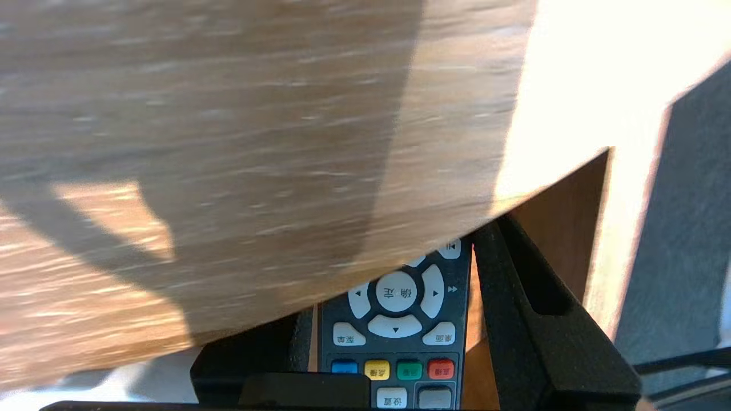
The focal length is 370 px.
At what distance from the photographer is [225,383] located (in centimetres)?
7.2

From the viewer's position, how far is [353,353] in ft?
0.392

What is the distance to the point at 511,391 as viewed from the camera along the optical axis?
0.285 feet

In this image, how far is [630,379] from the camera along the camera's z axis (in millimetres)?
68

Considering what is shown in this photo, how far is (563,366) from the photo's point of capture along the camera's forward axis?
0.070 m

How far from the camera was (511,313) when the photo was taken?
0.087 meters

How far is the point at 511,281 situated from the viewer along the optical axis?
0.090 metres

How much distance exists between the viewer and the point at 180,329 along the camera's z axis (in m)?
0.076

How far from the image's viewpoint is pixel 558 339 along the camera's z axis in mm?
76
